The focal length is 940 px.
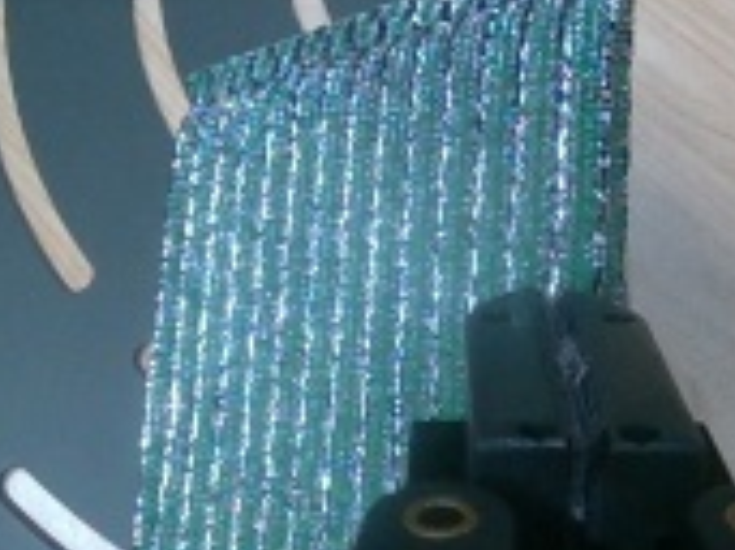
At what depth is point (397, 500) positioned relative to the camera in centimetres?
7.5

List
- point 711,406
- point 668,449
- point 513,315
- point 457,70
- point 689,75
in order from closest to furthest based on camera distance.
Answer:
point 668,449
point 513,315
point 457,70
point 711,406
point 689,75

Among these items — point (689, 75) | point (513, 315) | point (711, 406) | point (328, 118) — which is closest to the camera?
point (513, 315)

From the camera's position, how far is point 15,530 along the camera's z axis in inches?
8.13

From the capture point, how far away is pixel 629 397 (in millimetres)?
82

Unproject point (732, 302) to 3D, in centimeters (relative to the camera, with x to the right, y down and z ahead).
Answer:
(8.2, 0.6, 20.2)

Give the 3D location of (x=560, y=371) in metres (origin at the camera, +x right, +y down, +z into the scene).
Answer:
(0.019, 0.010, 0.091)

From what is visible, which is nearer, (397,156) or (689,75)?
(397,156)

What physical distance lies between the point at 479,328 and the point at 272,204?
7.6cm

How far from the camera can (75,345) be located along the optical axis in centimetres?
21.9

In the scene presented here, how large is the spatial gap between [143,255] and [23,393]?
1.61 inches

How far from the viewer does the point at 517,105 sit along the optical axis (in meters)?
0.131

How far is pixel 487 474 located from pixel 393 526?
1.1 centimetres

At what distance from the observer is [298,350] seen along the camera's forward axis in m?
0.162

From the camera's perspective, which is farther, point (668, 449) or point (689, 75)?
point (689, 75)

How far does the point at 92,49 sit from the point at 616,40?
0.530ft

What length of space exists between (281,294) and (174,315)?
0.093 feet

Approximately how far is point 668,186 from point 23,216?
15.2cm

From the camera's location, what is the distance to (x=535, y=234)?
124 mm

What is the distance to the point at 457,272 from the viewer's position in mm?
135

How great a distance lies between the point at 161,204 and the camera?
22.8 centimetres

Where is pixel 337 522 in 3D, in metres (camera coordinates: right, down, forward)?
(-0.004, 0.038, 0.144)

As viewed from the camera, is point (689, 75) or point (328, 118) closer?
point (328, 118)
